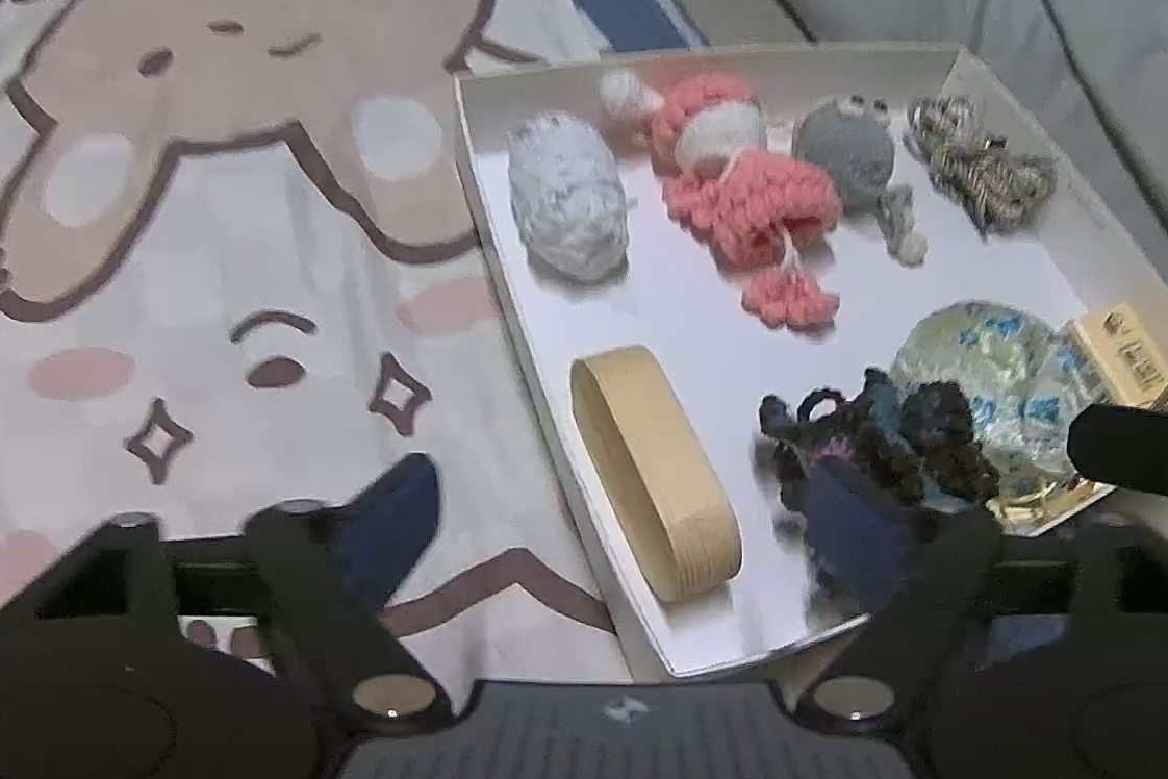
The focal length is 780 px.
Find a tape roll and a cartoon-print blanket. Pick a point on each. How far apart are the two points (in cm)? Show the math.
Tape roll: at (657, 475), depth ≈ 23.7 cm
Cartoon-print blanket: at (131, 221), depth ≈ 31.2 cm
Gap in the image plane ≈ 25.8 cm
Depth gap = 31.2 - 23.7 = 7.5 cm
Total distance = sqrt(gap in the image plane^2 + depth gap^2) = sqrt(25.8^2 + 7.5^2) = 26.9 cm
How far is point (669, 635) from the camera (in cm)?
24.5
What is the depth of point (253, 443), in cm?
26.4
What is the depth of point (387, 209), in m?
0.346
